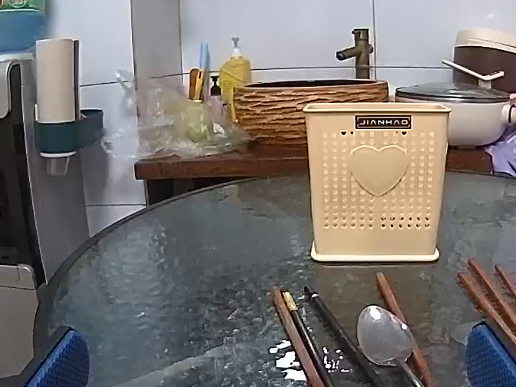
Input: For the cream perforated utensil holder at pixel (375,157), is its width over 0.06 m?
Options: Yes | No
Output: Yes
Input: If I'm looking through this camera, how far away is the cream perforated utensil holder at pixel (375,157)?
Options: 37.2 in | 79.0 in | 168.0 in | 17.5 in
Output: 17.5 in
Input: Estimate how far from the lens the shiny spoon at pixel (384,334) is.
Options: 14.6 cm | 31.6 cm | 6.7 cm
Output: 31.6 cm
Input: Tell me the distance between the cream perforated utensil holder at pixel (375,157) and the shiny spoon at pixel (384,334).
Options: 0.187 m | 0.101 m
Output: 0.187 m
